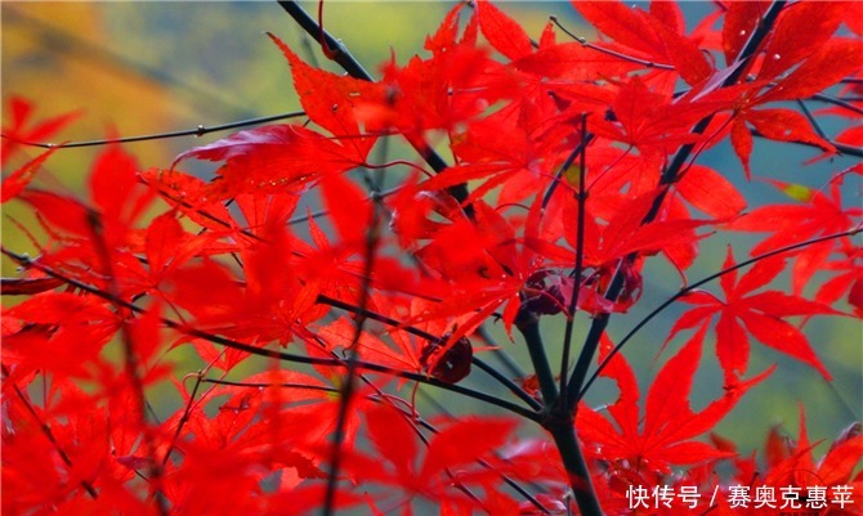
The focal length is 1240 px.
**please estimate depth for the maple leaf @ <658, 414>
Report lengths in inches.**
Around 14.7 inches.

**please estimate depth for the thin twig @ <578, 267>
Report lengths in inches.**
Around 12.4 inches.

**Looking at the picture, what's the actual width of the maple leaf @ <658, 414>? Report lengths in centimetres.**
Around 6.0 centimetres.

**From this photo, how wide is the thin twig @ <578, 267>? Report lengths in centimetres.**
Around 0.2 centimetres.

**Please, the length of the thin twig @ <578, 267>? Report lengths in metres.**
Around 0.074 metres.

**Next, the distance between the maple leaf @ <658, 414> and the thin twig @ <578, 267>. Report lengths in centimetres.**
Around 8.1 centimetres.

